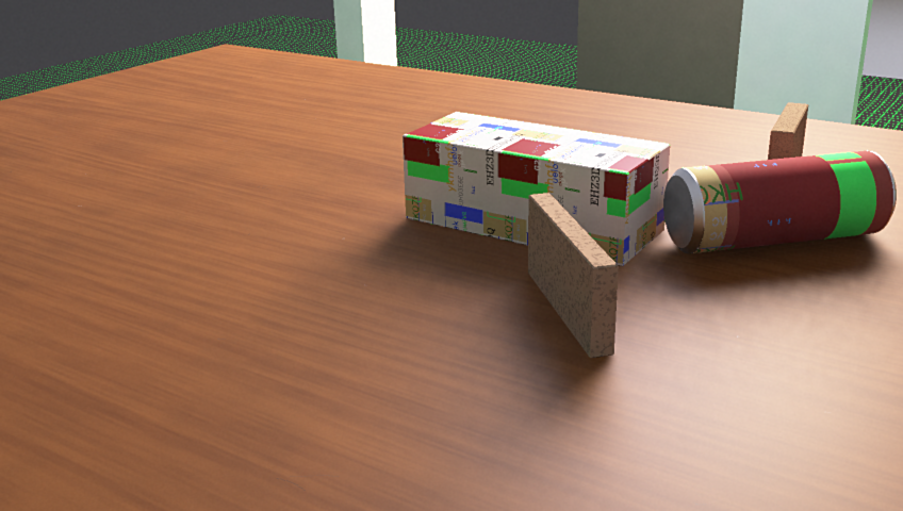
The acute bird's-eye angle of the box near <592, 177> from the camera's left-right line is 33 deg.
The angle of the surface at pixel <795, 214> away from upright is 3 deg.
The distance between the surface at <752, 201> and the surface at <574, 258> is 15 centimetres.
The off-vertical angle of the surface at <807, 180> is 48 deg.
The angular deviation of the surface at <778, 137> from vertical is 1 deg.
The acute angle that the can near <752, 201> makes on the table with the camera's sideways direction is 12 deg.
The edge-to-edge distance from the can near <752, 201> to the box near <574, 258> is 9 centimetres.
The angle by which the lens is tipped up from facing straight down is 66 deg.
